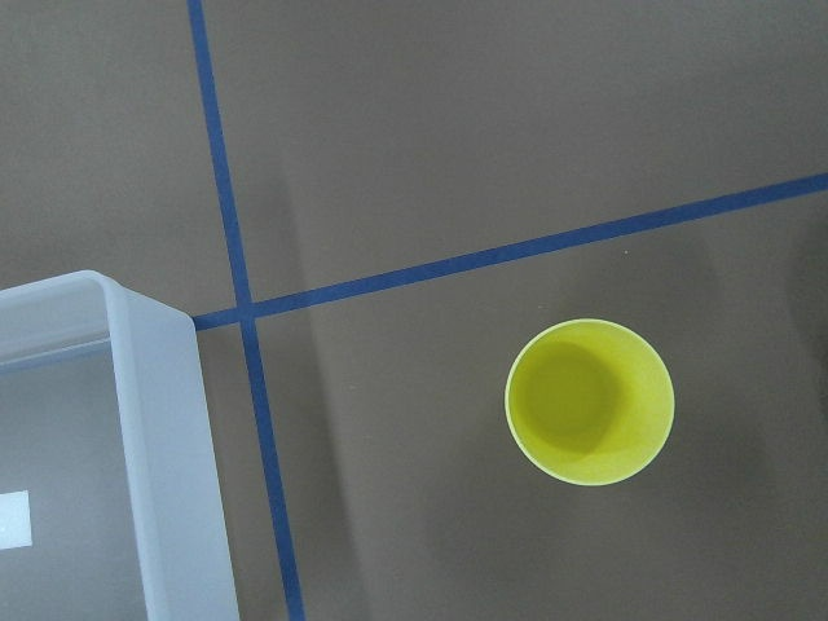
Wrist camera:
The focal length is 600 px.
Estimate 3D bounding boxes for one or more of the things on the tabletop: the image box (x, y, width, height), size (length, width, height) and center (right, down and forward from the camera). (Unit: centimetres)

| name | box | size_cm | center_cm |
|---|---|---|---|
| yellow cup | [505, 318, 169, 167] | [8.3, 8.1, 5.6] | [9.2, 4.9, 33.4] |

